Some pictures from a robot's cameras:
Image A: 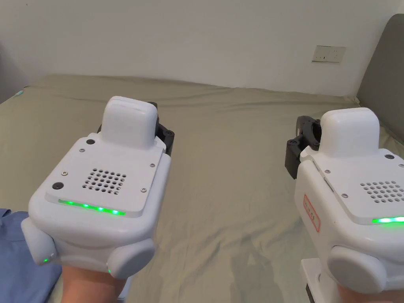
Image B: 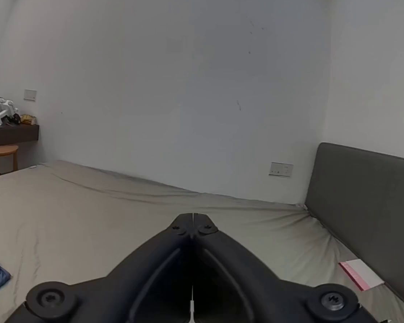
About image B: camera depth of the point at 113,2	3.9 feet
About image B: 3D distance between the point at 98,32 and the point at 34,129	3.3 feet
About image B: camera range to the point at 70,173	4.1 feet
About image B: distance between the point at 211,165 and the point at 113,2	5.0 feet
